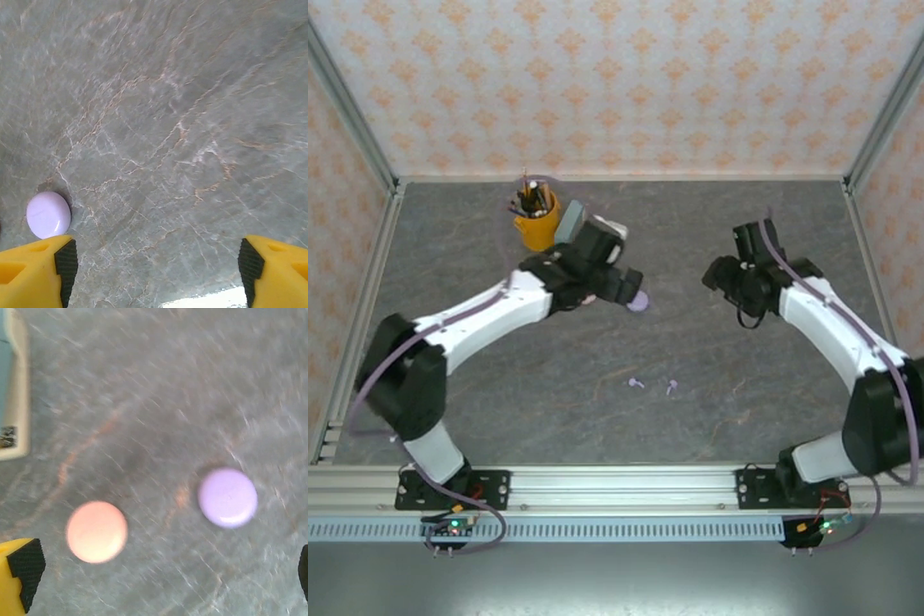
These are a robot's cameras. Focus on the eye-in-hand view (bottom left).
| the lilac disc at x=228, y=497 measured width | 5 centimetres |
